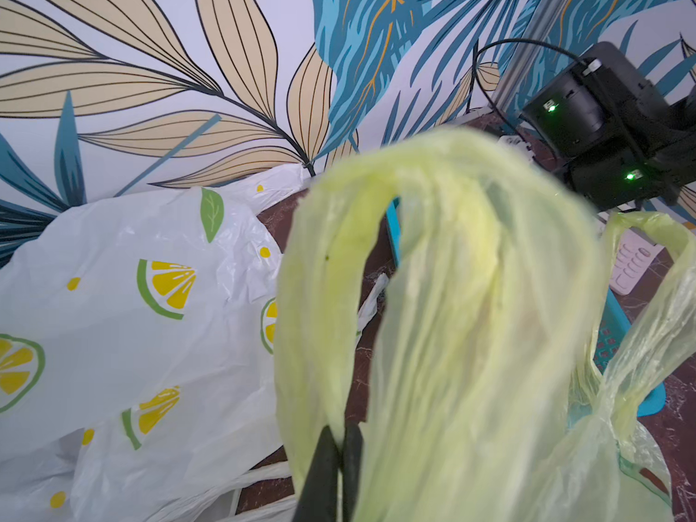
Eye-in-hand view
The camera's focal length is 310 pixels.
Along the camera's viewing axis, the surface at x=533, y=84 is 730 mm out.
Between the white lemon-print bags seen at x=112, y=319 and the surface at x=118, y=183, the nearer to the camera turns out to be the white lemon-print bags seen at x=112, y=319.
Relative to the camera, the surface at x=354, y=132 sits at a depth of 592 mm.
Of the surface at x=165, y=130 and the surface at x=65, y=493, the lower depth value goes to the surface at x=65, y=493.
